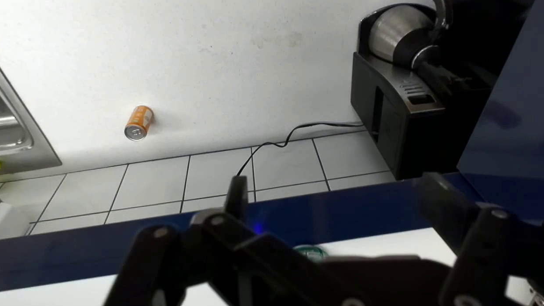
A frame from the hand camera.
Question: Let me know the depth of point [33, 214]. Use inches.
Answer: Approx. 35.4 in.

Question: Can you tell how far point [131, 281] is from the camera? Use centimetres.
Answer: Approx. 8.7 cm.

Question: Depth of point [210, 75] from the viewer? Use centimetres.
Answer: Approx. 88.4 cm.

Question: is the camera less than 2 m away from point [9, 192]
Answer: Yes.

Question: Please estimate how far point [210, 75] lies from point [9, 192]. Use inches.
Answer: Approx. 28.5 in.

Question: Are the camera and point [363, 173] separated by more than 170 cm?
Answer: No.

